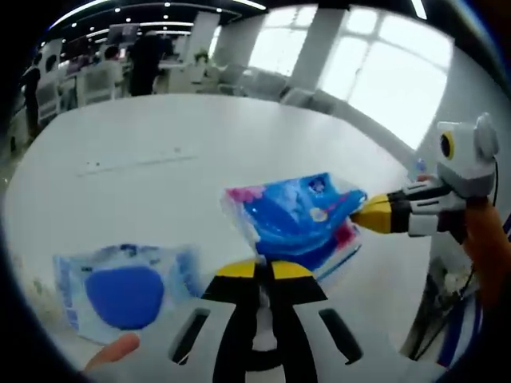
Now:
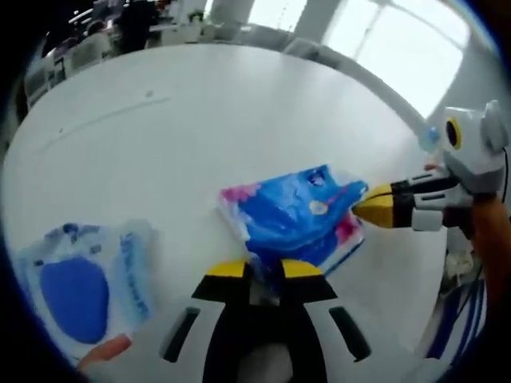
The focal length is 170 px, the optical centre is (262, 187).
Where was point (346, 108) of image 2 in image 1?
[332, 160]
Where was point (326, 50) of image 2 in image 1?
[321, 94]
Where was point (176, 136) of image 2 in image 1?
[206, 190]
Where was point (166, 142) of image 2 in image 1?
[199, 194]
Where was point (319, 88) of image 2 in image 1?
[310, 143]
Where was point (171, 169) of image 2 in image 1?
[206, 214]
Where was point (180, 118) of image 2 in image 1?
[206, 175]
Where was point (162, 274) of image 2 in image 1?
[204, 277]
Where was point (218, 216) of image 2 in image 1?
[239, 245]
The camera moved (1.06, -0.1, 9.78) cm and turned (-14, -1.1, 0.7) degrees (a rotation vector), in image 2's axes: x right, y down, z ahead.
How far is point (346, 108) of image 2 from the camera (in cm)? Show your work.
Match in image 1: (332, 160)
Lens distortion: too large to triangulate
Depth ≈ 41.5 cm
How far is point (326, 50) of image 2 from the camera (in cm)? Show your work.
Match in image 1: (321, 94)
Lens distortion: too large to triangulate
Depth ≈ 167.4 cm
